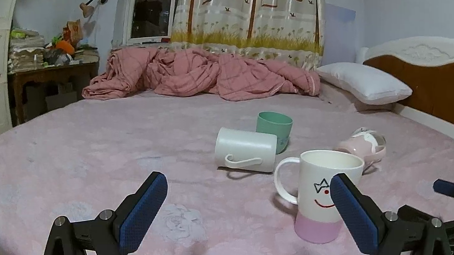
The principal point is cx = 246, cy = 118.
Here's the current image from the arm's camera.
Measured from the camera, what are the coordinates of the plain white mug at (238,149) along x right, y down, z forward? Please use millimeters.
(-16, 58, 347)
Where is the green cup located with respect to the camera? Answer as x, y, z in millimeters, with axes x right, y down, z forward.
(53, 22, 451)
